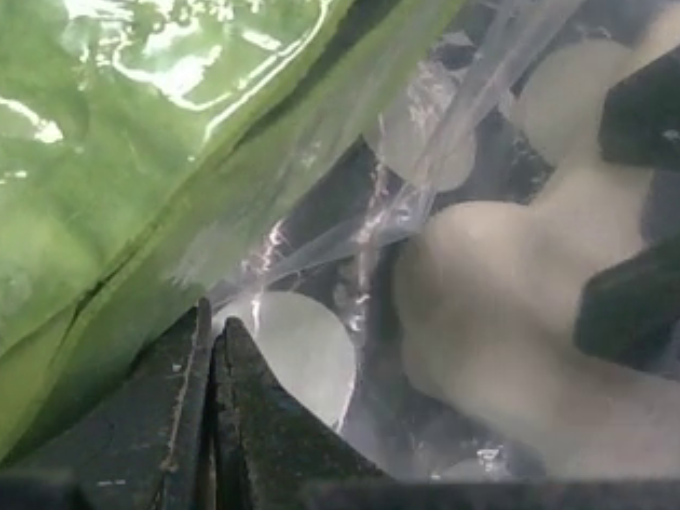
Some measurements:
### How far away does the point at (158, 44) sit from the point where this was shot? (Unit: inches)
4.7 in.

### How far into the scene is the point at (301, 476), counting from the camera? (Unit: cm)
8.0 cm.

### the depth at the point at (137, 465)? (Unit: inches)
3.2 in.

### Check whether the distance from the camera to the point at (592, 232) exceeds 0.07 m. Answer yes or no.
Yes.

